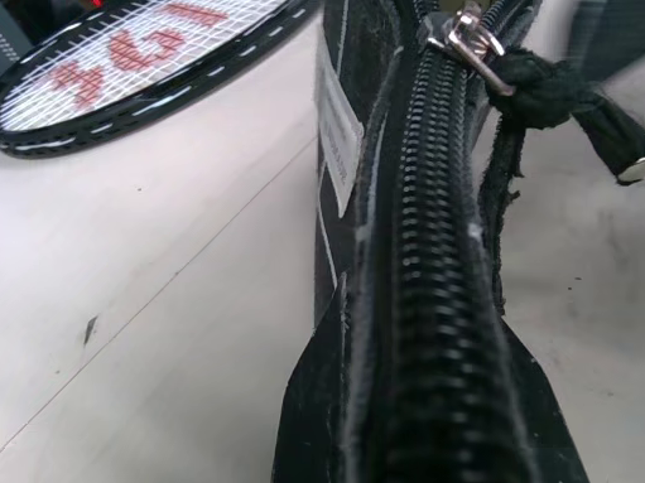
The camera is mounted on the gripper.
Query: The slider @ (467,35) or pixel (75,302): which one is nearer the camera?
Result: the slider @ (467,35)
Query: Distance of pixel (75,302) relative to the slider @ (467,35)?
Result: roughly 216 mm
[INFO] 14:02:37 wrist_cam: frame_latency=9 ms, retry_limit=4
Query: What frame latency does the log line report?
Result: 9 ms
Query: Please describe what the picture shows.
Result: The picture shows a close view of a worn black fabric item with a zipper and a metal pull, standing on a pale surface with a strung racket at the upper left.
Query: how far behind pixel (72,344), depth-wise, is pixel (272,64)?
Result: roughly 131 mm
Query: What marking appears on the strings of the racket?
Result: The strings bear red lettering or symbols.
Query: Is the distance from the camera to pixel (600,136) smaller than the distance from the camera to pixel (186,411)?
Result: yep
